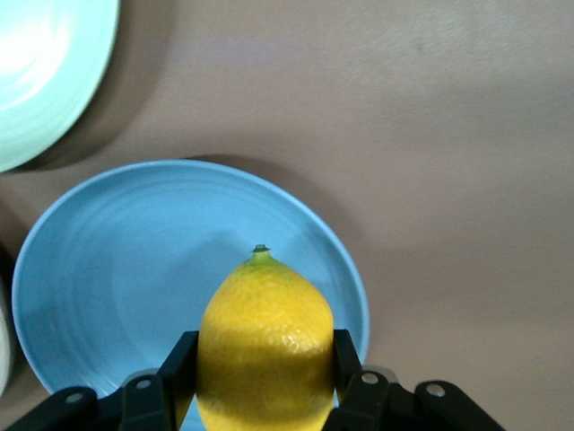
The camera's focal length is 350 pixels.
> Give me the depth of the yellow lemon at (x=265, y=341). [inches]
5 in
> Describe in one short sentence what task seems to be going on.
A gripper is holding a lemon over a blue plate, either placing it there or picking it up.
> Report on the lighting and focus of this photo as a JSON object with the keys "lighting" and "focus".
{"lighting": "adequate, with soft shadows beside the plates and a bright glare at the upper left", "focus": "slightly soft, but the main objects are clear"}
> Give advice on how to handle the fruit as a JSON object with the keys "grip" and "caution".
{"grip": "hold it from both sides around its middle with gentle, steady pressure", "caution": "avoid squeezing hard, since it could bruise or slip out"}
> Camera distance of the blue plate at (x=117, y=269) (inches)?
8 in
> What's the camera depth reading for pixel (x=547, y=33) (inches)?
7 in
